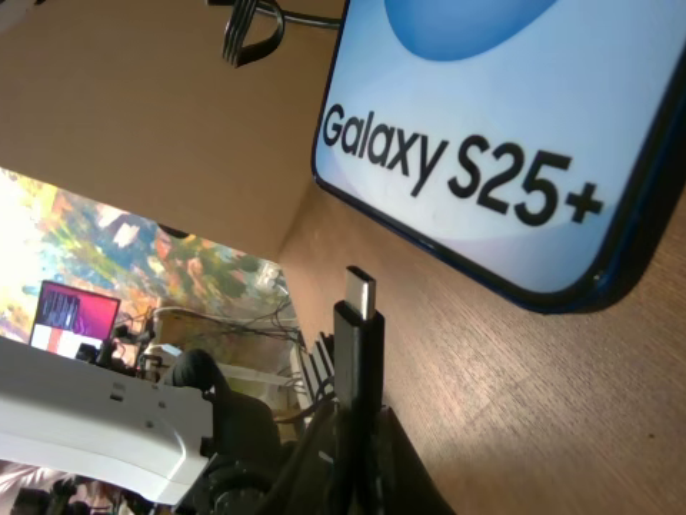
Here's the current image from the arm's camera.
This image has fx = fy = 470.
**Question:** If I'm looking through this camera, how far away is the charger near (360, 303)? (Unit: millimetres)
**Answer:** 90 millimetres

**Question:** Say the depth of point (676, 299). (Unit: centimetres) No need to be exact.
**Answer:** 23 centimetres

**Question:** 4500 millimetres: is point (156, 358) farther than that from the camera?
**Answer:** no

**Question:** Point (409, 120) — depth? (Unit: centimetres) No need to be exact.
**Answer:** 8 centimetres

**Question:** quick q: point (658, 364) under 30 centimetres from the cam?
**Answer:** yes

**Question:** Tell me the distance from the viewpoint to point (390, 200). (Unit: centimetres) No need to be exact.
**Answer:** 8 centimetres

